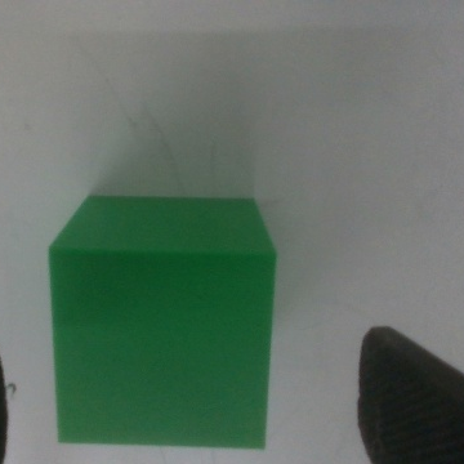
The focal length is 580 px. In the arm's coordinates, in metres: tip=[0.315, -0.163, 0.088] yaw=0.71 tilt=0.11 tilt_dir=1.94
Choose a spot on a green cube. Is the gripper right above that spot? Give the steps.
Green cube: at (163, 320)
Spot straight below the gripper: (185, 364)
Gap right in the picture ~ -0.004 m
Gap up in the picture ~ 0.011 m
Picture right, in the arm's axes = (cos(yaw), sin(yaw)) = (cos(0.71), sin(0.71)) = (0.758, 0.652)
Picture up, in the arm's axes = (-sin(yaw), cos(yaw)) = (-0.652, 0.758)
Move = gap right * picture right + gap up * picture up = -0.004 * (0.758, 0.652) + 0.011 * (-0.652, 0.758) = (-0.010, 0.006) m
New position = tip + move = (0.315, -0.163) + (-0.010, 0.006) = (0.305, -0.157) m
Length of the move = sqrt((-0.010)**2 + 0.006**2) = 0.012 m
Lined up (within 0.02 m)? 0.012 < 0.02, so yes
